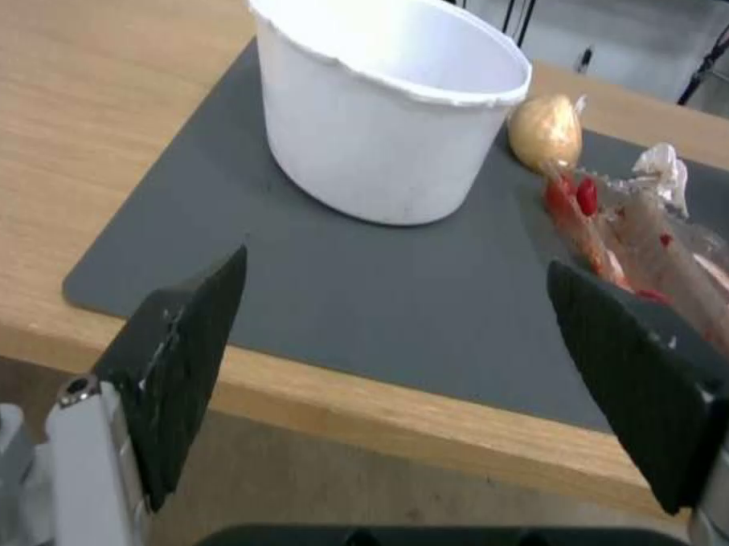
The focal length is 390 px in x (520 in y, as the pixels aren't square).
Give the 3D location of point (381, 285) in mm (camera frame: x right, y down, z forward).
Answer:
(11, 6, 264)

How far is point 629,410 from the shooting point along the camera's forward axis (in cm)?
9.2

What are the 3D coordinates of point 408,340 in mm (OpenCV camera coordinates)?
(27, 31, 239)

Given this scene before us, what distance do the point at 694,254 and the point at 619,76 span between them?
3069mm

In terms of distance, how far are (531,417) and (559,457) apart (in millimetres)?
20

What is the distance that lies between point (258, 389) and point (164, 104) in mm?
252

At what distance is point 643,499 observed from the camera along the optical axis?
0.213 metres

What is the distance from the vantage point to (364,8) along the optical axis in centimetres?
40.7

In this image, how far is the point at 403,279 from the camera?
272 millimetres

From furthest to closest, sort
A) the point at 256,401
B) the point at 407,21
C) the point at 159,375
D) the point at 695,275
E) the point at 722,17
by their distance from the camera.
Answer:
1. the point at 722,17
2. the point at 407,21
3. the point at 695,275
4. the point at 256,401
5. the point at 159,375

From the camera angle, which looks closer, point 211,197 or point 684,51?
point 211,197

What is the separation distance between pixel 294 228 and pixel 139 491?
0.214 meters

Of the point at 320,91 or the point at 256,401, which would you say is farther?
the point at 320,91

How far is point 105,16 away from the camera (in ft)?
1.453

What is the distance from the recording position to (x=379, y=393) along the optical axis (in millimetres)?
213

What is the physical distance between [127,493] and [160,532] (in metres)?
0.935

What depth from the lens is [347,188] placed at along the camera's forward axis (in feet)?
0.931

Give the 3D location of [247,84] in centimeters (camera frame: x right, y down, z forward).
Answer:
(-12.0, -14.5, 40.2)

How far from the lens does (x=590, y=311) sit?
0.105 m

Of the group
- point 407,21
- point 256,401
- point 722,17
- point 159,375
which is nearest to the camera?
point 159,375

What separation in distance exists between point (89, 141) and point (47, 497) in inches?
11.48

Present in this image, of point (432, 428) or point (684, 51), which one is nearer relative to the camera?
point (432, 428)

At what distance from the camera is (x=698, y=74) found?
182.7 cm
